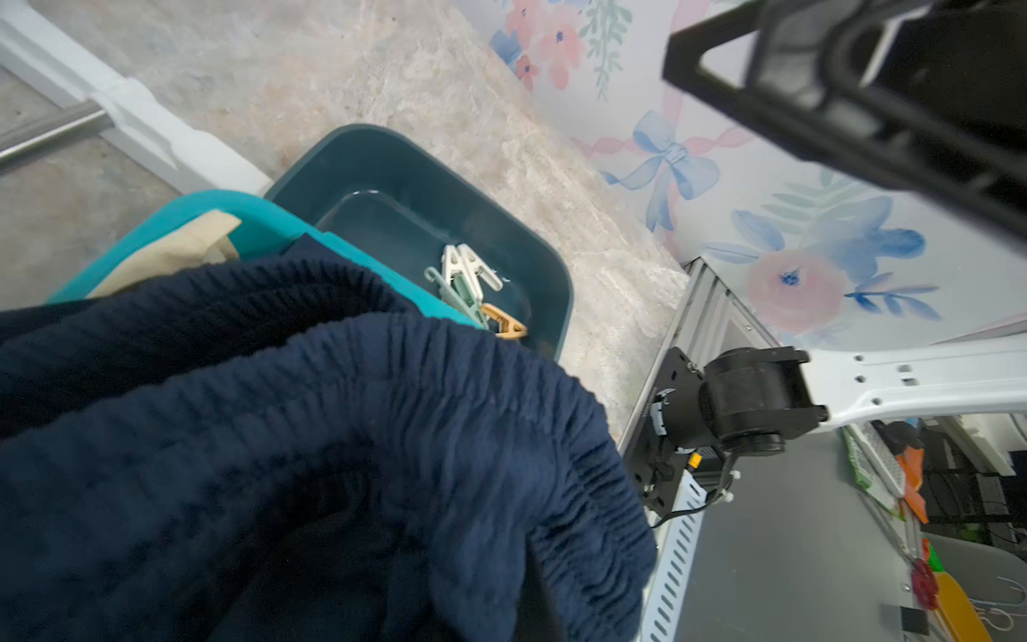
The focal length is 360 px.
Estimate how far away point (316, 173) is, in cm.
28.6
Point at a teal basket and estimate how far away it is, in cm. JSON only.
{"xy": [269, 228], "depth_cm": 19.6}
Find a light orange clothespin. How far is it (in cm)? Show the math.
Pixel: (497, 317)
Edges: (484, 313), (521, 337)
Size in the image = √((521 - 484)² + (337 - 313)²) = 44 px
Actual size ≈ 4.2 cm
Depth = focal length · actual size / size in the image = 360 · 4.2 / 44 = 34.4 cm
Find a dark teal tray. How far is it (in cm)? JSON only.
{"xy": [369, 188], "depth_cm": 34.7}
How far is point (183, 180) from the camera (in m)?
0.263
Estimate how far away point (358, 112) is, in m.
0.389
